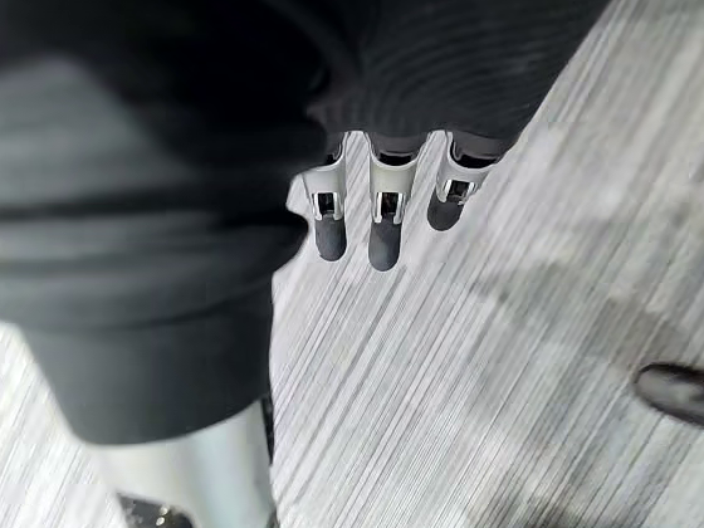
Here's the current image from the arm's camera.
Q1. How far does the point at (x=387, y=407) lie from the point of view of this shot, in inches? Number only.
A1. 25

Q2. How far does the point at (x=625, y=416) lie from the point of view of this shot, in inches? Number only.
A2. 19

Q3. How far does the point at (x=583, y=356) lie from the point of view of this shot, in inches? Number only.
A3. 20

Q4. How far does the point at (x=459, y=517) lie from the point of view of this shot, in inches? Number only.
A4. 22

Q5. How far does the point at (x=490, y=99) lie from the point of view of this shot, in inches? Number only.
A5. 3

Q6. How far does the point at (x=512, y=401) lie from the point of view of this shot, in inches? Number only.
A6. 21

